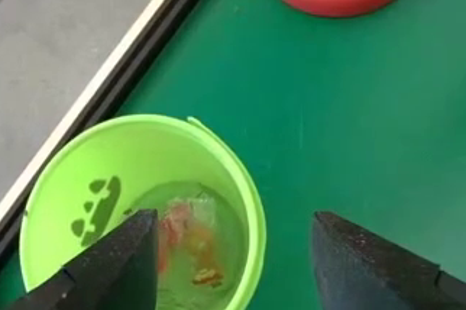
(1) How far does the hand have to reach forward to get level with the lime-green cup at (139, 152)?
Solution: 22.3 cm.
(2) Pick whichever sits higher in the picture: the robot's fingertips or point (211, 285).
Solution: The robot's fingertips.
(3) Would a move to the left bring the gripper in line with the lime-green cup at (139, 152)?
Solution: Yes.
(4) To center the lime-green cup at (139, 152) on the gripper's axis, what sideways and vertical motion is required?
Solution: 5.0 cm to the left, then 6.4 cm down.
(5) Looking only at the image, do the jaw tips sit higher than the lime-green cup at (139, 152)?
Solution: No.
